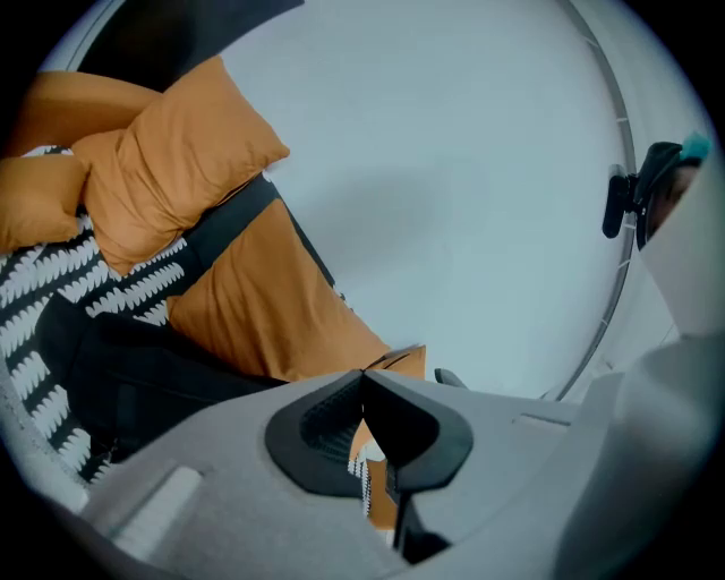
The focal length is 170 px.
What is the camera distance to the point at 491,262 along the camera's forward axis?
1.863 ft

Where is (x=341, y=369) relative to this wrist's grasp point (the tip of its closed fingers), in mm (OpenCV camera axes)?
(-72, 188, 365)

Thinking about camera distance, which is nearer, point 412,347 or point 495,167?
point 495,167

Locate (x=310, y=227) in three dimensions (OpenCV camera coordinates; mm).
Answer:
(-159, -187, 491)

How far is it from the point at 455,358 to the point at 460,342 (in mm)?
112

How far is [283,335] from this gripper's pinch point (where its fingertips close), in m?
0.321

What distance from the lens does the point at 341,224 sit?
494 mm

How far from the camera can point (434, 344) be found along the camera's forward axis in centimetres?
72.3

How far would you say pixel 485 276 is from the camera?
1.950 ft

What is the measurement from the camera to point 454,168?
42.2 centimetres

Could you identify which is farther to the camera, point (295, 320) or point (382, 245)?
point (382, 245)

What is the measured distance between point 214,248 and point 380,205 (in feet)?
1.566

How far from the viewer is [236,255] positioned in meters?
0.310

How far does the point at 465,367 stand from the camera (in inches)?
32.55

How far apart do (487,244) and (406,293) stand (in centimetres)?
36.0

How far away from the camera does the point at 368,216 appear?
1.601ft

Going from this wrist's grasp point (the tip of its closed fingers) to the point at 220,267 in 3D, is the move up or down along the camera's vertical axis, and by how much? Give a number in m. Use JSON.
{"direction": "up", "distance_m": 0.099}

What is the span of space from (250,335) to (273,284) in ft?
0.427

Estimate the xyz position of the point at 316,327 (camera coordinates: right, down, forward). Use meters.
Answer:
(-0.108, 0.092, 0.385)

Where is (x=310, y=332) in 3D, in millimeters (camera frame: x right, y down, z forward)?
(-122, 103, 383)

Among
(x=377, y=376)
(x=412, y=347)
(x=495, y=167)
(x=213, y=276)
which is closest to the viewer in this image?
(x=377, y=376)

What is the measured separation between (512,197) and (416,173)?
0.385m

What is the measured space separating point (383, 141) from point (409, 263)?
1.256 feet

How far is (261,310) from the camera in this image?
335 mm

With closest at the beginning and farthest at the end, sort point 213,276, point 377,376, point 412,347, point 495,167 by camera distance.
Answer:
point 377,376 < point 213,276 < point 495,167 < point 412,347

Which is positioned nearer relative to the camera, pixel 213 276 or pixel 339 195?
pixel 213 276

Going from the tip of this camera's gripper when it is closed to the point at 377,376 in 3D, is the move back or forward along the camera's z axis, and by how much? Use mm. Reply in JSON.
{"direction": "back", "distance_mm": 18}
